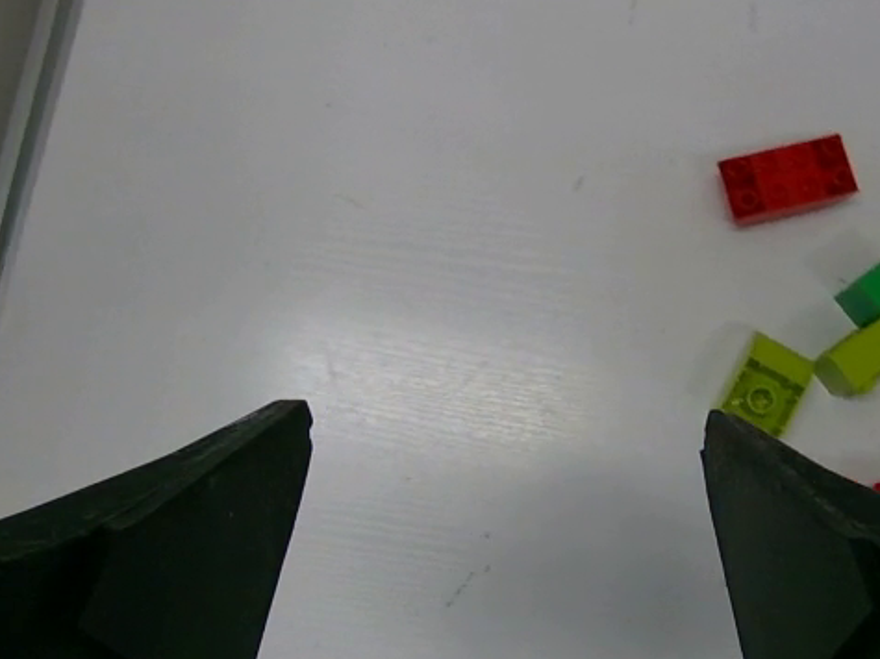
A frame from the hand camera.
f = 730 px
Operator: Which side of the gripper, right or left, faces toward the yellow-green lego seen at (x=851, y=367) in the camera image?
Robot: Right.
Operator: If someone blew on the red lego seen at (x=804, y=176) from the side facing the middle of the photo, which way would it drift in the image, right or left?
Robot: Right.
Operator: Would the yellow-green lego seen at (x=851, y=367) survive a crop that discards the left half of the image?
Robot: Yes.
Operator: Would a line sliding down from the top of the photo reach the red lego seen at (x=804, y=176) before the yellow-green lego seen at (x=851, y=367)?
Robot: Yes.
